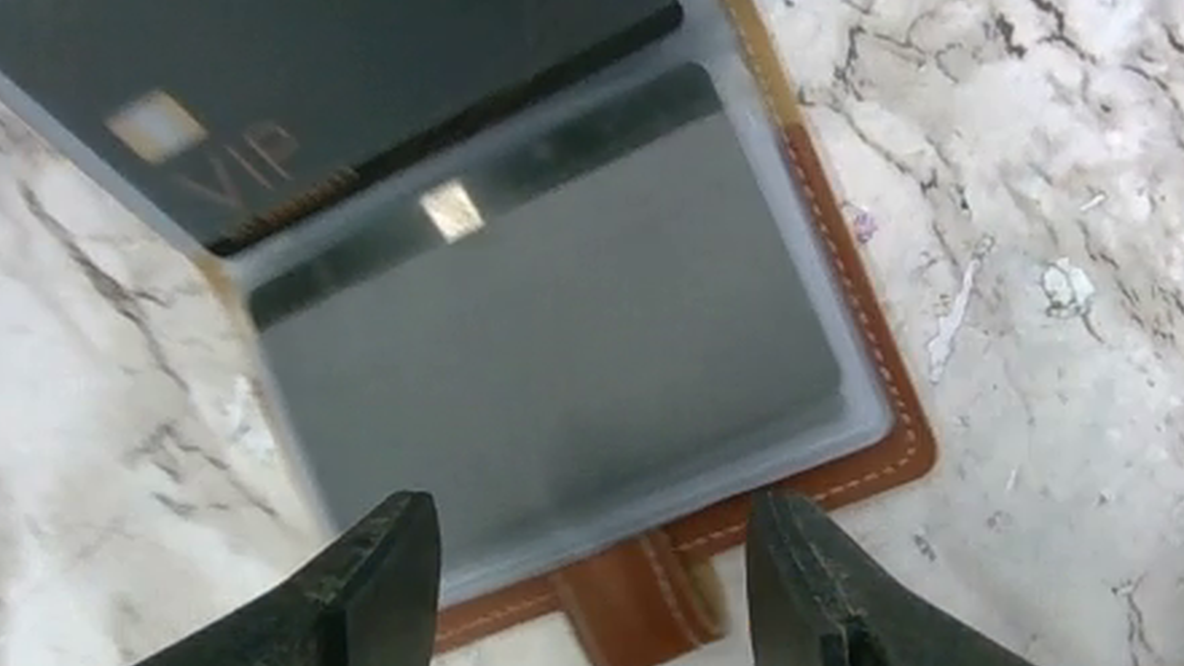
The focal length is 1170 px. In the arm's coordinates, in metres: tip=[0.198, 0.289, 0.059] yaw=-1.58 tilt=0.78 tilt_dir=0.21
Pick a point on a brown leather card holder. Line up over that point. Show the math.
Brown leather card holder: at (643, 605)
Spot straight below the gripper: (645, 462)
Gap right in the image ≈ -0.002 m
Gap up in the image ≈ -0.024 m
Image right, in the arm's axes = (cos(yaw), sin(yaw)) = (cos(-1.58), sin(-1.58)) = (-0.009, -1.000)
Image up, in the arm's axes = (-sin(yaw), cos(yaw)) = (1.000, -0.009)
Move = gap right × image right + gap up × image up = -0.002 × (-0.009, -1.000) + (-0.024) × (1.000, -0.009) = (-0.024, 0.002) m
Target = tip + move = (0.198, 0.289) + (-0.024, 0.002) = (0.174, 0.291) m
Distance to move = √((-0.024)² + 0.002²) = 0.024 m
Lined up before the move (within 0.02 m)? 0.024 ≥ 0.02, so no
